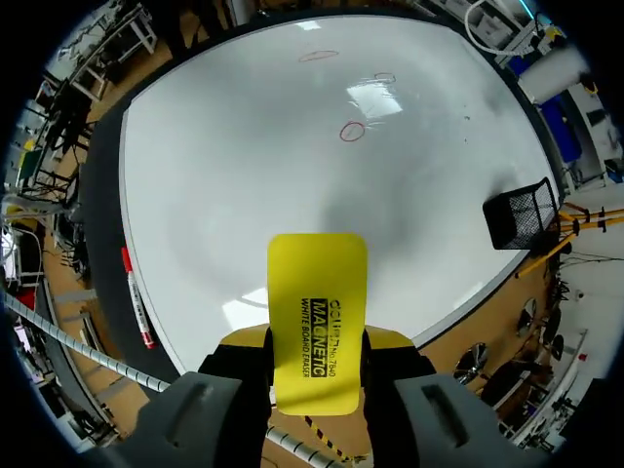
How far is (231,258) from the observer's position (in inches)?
8.20

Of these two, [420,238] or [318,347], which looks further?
[420,238]

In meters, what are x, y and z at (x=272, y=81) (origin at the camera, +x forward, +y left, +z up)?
(0.221, 0.062, 0.220)

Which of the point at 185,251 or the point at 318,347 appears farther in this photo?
the point at 185,251

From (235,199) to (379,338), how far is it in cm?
19.5

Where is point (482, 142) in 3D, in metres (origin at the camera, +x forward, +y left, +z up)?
(0.224, -0.266, 0.154)

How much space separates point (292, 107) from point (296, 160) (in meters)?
0.078

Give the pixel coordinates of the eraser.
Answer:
(317, 303)

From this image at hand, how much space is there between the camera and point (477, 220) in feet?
0.713

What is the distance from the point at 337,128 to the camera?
0.218 m

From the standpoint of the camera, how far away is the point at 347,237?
10.6 cm

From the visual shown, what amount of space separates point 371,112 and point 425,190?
0.119 m

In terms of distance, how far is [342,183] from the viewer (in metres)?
0.215

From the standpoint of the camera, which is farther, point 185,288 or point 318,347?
point 185,288

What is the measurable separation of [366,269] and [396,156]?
6.91 inches

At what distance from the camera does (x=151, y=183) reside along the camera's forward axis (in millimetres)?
210

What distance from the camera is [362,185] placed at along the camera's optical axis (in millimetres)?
215

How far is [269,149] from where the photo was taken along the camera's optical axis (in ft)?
0.706
